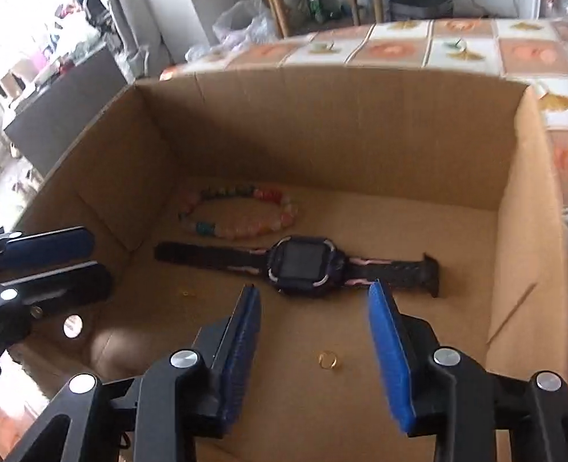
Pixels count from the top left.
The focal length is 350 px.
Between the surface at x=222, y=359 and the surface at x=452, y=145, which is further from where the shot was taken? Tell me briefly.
Farther: the surface at x=452, y=145

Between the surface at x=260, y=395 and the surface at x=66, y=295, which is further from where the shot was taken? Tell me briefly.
Farther: the surface at x=260, y=395

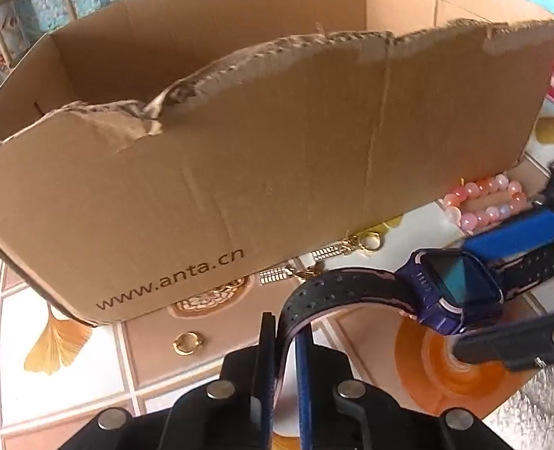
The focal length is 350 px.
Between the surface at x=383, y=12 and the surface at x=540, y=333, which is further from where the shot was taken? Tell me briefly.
Farther: the surface at x=383, y=12

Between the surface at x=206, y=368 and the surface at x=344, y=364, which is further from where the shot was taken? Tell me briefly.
Farther: the surface at x=206, y=368

